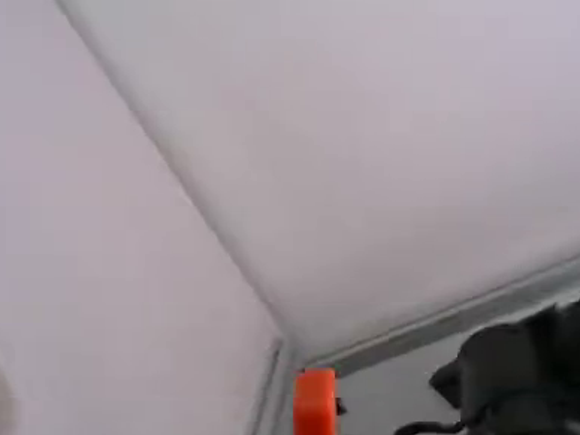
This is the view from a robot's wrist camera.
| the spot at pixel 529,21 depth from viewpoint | 79 cm |
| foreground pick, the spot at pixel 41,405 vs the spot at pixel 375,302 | the spot at pixel 41,405 |
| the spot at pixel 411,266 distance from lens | 97 cm |
